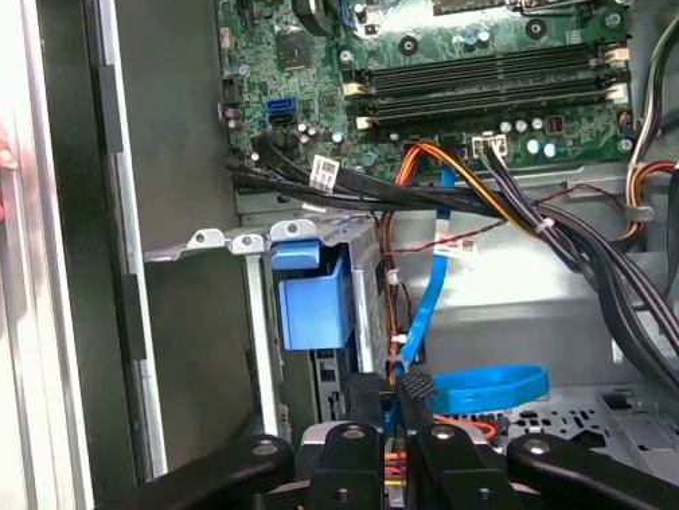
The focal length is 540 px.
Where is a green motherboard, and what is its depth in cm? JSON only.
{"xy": [377, 32], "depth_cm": 32.7}
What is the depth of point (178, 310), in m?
0.260
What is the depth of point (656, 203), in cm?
27.8
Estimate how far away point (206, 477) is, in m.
0.099
